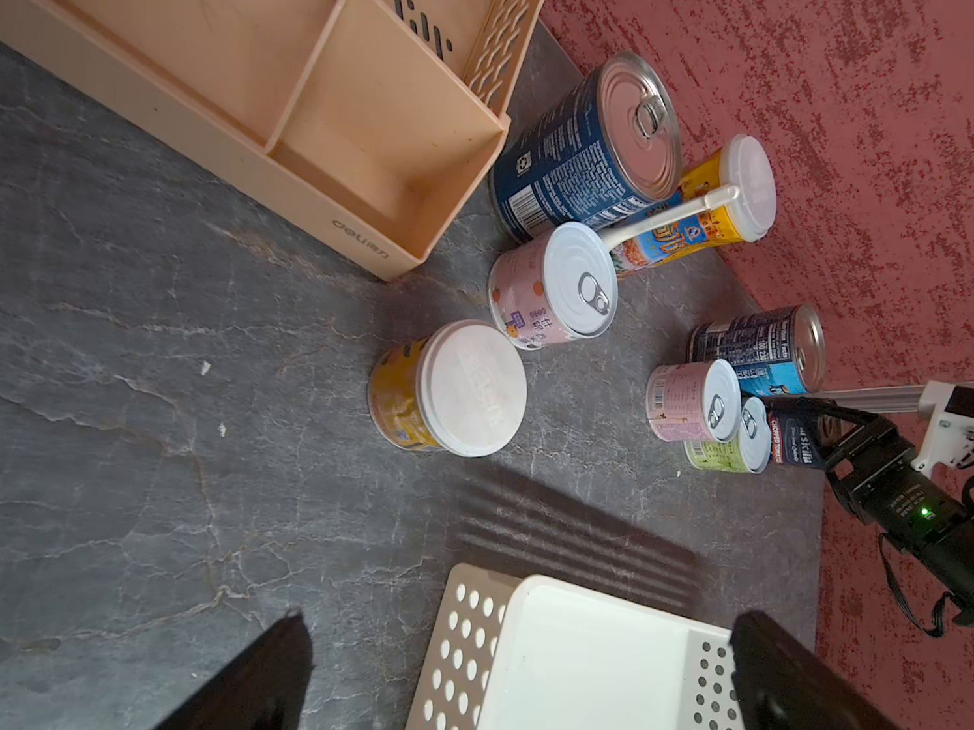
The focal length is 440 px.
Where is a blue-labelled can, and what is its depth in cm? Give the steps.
Pixel: (592, 163)
Edges: (549, 110), (630, 214)
Size in the image = √((630 - 549)² + (214 - 110)²) = 132 px
Actual size ≈ 8.4 cm
Depth = focal length · actual size / size in the image = 440 · 8.4 / 132 = 28.0 cm
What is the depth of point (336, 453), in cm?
25.0
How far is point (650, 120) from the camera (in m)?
0.293
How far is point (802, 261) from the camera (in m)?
0.587
